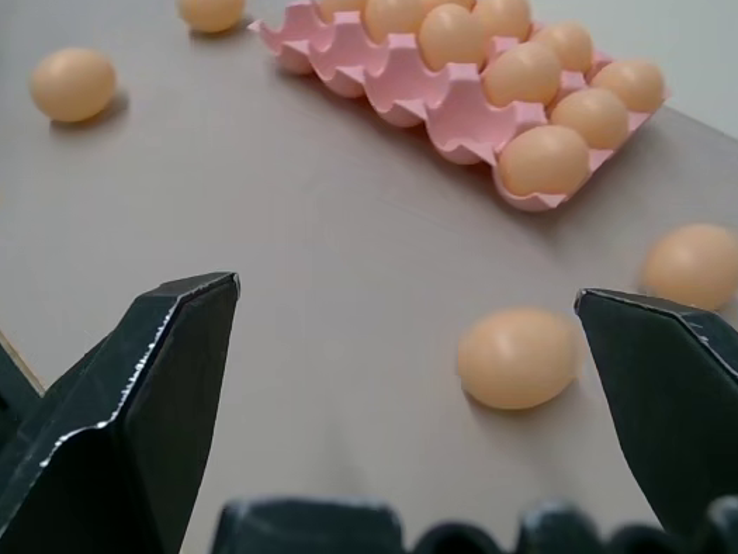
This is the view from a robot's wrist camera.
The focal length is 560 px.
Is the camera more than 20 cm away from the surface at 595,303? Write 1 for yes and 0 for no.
0
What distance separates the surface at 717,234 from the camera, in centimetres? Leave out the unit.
23.9
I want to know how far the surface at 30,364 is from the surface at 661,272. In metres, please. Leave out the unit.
0.275
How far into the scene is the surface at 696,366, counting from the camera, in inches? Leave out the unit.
2.7
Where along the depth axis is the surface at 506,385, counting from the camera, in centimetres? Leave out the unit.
19.8
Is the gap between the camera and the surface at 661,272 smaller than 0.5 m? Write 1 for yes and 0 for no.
1
